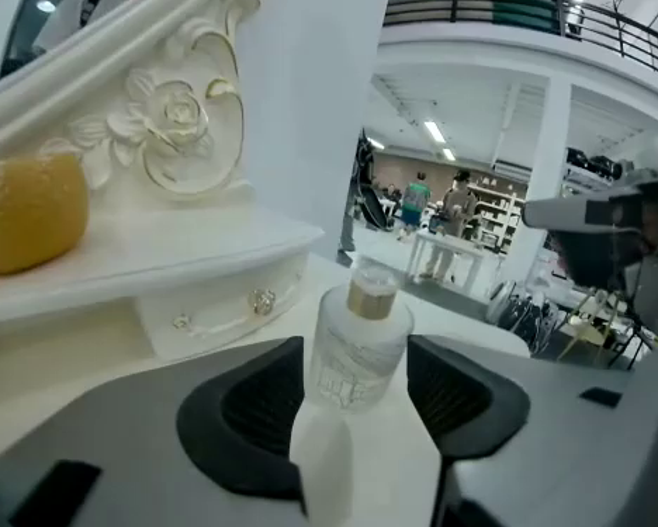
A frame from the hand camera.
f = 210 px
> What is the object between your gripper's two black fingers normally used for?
Holding a liquid
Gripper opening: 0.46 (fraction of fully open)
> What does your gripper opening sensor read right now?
0.46 of fully open
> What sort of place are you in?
It is a large, bright indoor space with white walls, a railed upper level and work areas.
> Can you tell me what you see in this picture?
Two black gripper fingers are around a pale bottle with a gold-coloured neck on an ornate white piece of furniture, with people and tables in a large room behind.
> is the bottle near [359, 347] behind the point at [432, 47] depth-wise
No.
